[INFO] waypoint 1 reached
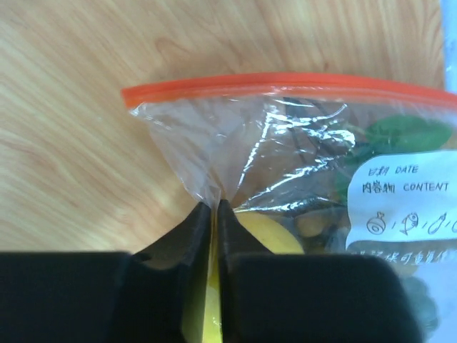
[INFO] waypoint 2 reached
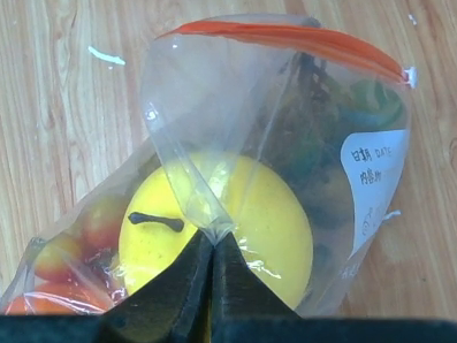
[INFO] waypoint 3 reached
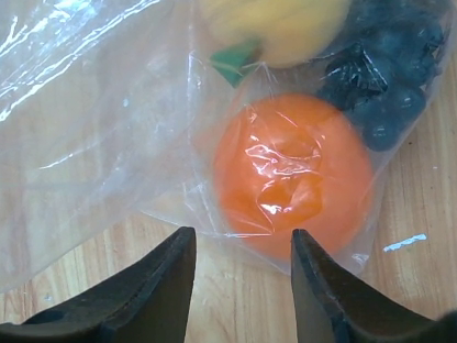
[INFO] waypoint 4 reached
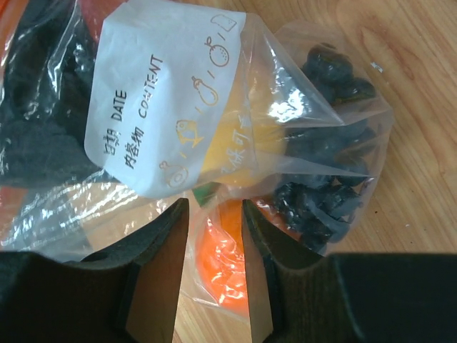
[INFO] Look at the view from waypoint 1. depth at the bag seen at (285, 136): 17.3 centimetres.
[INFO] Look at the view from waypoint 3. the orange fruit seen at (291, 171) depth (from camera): 19.4 centimetres.
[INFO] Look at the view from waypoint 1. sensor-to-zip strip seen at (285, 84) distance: 15.8 centimetres.
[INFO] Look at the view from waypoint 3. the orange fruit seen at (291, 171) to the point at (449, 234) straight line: 11.9 centimetres.
